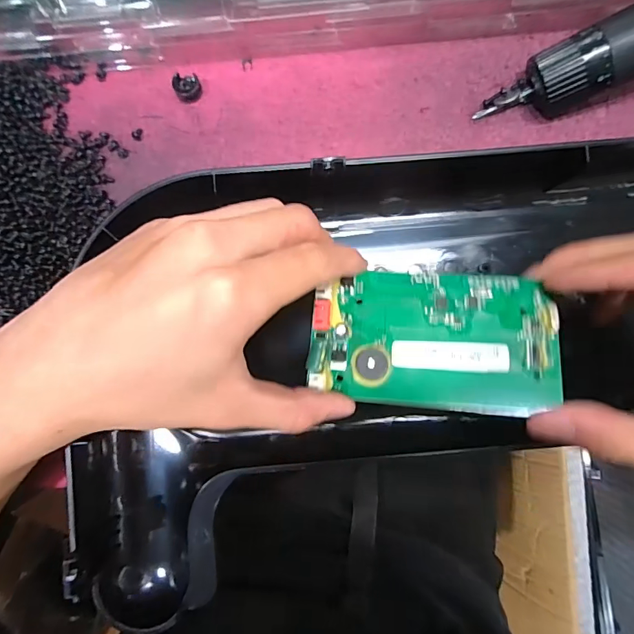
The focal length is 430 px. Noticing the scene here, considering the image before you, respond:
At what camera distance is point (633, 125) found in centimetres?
24.9

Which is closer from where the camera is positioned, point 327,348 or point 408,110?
point 327,348

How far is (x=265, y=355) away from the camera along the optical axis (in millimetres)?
182

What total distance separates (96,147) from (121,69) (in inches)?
1.88

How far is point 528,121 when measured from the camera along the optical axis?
248 mm

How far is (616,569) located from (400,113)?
773 mm

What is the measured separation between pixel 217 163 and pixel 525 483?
18.90 inches

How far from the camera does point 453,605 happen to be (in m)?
0.40

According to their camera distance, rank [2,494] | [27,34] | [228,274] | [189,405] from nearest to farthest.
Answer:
[228,274]
[189,405]
[2,494]
[27,34]

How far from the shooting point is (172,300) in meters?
0.14

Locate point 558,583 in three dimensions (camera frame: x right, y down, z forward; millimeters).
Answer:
(259, 286, 479)

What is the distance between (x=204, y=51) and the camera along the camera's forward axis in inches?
9.45

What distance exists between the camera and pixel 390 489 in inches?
20.43

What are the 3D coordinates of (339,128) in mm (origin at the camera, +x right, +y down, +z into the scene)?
(13, -106, 242)

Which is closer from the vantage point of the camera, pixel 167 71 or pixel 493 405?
pixel 493 405

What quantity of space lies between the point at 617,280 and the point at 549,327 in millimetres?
31

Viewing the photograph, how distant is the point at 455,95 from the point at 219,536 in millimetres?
373

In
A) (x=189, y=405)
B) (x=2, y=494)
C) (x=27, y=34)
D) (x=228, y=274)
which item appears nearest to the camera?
(x=228, y=274)

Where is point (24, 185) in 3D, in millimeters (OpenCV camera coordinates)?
(-156, -70, 225)

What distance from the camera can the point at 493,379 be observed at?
189 mm

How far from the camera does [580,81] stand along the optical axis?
22.3cm

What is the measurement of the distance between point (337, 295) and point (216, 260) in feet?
0.24

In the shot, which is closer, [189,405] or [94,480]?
[189,405]
